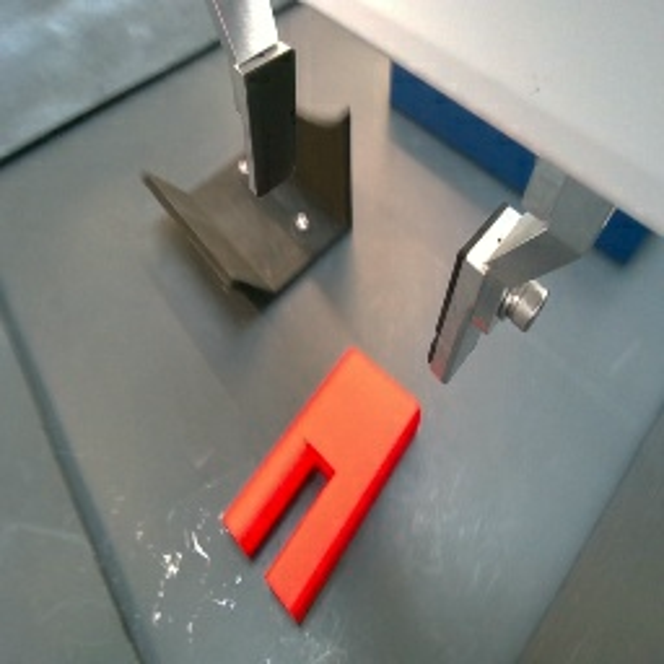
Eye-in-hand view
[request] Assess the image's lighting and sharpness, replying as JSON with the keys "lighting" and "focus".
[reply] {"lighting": "bright enough to see the objects clearly", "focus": "slightly soft"}
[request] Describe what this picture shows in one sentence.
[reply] Two metal gripper fingers with dark pads hang over a grey surface that holds a red forked block and a dark bent-metal holder, with a blue object partly visible behind.
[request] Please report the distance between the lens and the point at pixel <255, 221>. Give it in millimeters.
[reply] 315 millimeters
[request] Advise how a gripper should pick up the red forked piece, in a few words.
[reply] Grasp the solid end across its sides.
